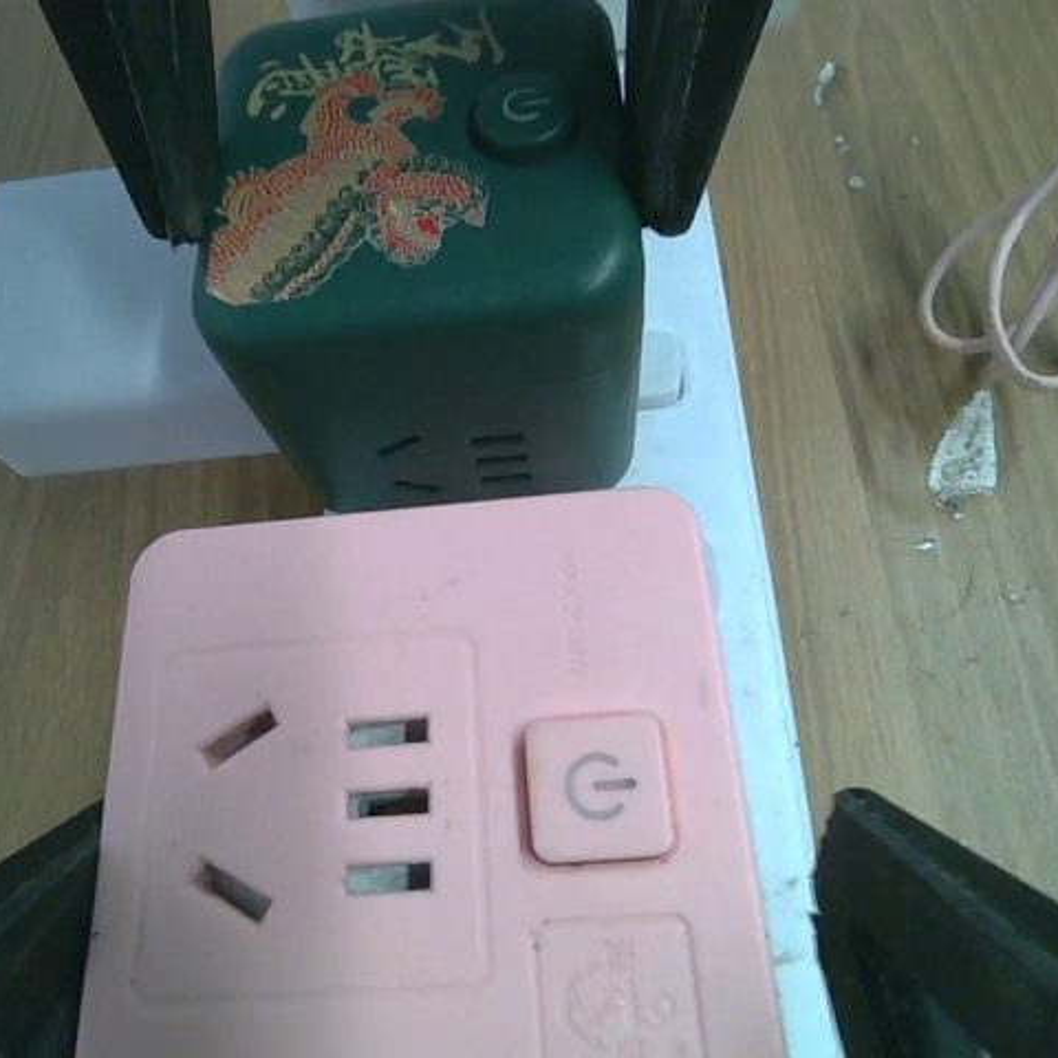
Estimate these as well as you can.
What distance separates the power button @ (523, 115) from the camera? [metres] No need to be exact.

0.11

Distance of the socket @ (426, 805) relative to the power button @ (523, 115)? [metres] No need to be exact.

0.08

